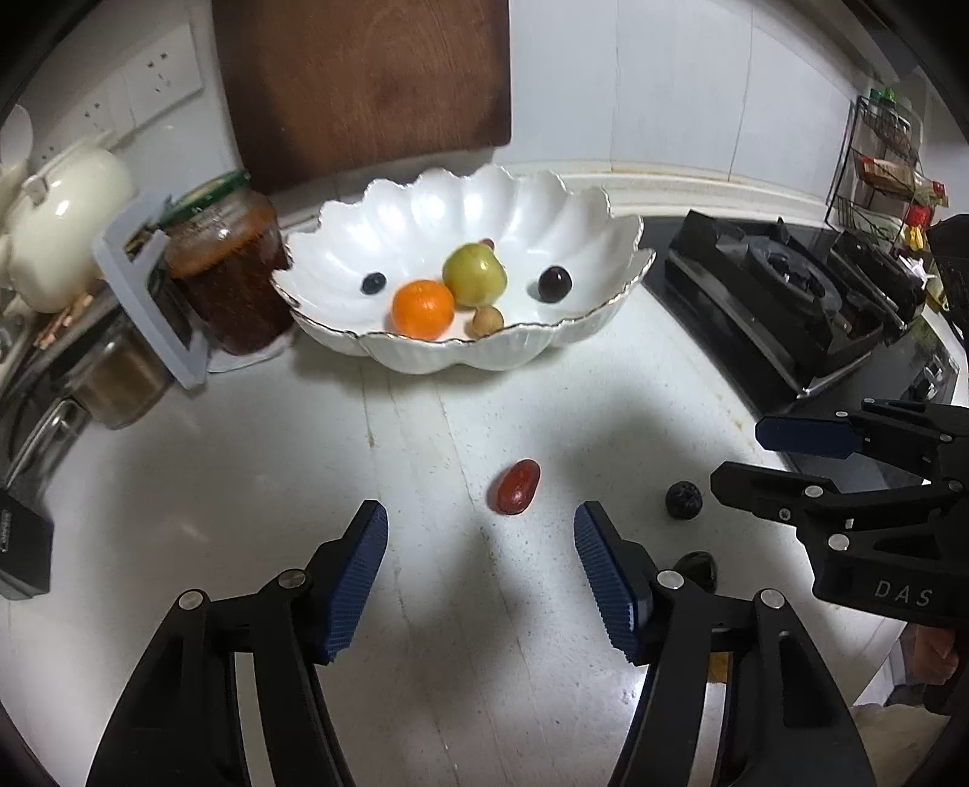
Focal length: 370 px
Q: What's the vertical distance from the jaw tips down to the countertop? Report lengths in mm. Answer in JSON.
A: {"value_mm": 61}
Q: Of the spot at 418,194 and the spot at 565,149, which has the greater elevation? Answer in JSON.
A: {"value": "spot at 565,149"}
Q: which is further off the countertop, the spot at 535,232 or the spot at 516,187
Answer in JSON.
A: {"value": "spot at 516,187"}
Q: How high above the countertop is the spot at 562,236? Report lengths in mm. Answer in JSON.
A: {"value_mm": 23}
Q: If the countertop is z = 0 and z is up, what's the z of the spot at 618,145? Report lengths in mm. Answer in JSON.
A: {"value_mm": 85}
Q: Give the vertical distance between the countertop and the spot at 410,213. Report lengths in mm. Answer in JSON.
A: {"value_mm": 37}
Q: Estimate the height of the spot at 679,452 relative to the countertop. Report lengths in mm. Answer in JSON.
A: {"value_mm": 0}
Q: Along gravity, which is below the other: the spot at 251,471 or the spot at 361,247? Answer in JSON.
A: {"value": "spot at 251,471"}
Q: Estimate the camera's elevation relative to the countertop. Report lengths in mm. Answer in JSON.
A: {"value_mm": 187}
